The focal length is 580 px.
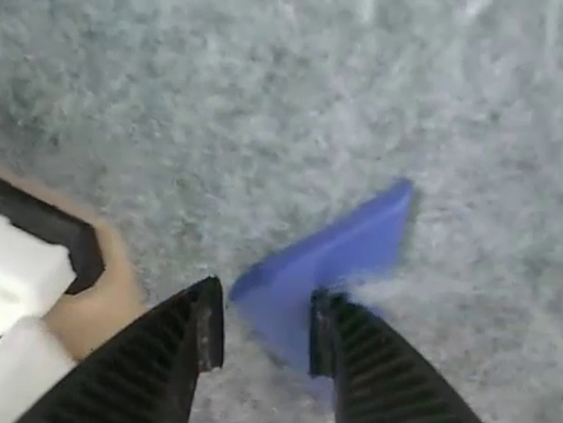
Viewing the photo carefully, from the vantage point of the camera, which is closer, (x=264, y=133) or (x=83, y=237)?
(x=264, y=133)

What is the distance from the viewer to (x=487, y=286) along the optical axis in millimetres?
121

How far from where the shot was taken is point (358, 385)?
0.323 ft

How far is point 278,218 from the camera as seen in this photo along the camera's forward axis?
0.398 feet

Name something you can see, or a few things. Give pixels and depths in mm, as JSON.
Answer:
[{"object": "carpet", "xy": [485, 55], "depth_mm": 95}]

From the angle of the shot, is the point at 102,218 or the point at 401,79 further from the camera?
the point at 102,218

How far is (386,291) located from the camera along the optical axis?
0.419ft

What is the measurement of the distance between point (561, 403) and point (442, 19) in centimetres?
9.2

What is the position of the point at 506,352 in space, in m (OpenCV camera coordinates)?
(0.049, 0.031, 0.130)

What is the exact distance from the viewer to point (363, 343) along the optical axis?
10.9cm

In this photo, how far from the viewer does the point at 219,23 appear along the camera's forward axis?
0.331ft

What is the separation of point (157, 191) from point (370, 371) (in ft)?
0.19

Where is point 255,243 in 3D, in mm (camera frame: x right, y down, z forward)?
(-6, 7, 127)

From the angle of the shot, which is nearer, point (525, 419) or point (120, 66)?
point (120, 66)

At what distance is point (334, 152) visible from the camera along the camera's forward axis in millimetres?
110

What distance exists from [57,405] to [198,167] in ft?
0.17

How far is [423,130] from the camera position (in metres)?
0.10

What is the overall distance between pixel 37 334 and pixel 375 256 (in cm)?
8.1
